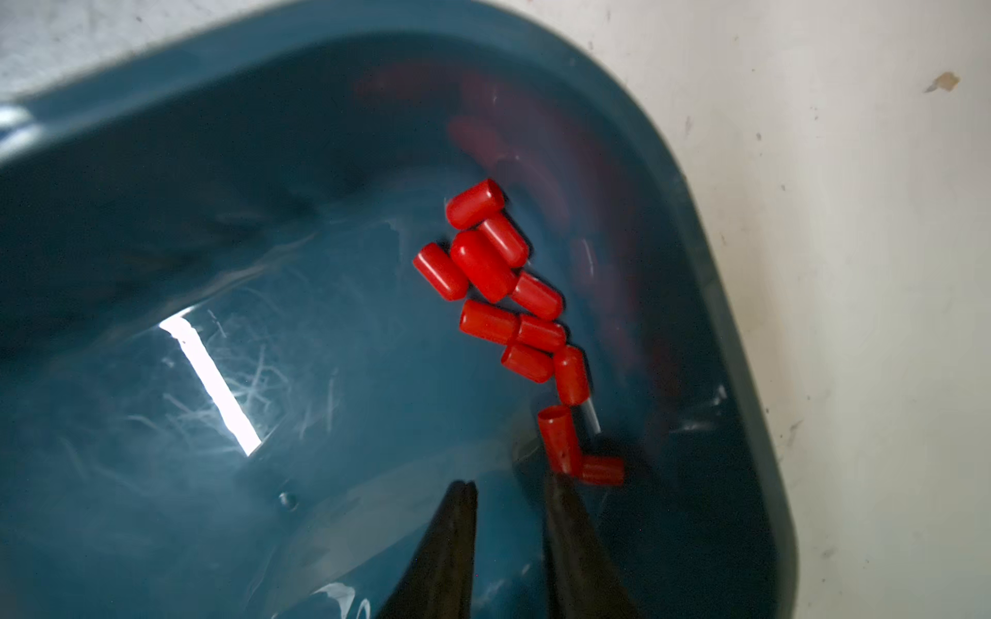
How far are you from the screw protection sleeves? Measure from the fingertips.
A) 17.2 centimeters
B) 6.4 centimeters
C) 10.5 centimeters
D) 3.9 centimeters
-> B) 6.4 centimeters
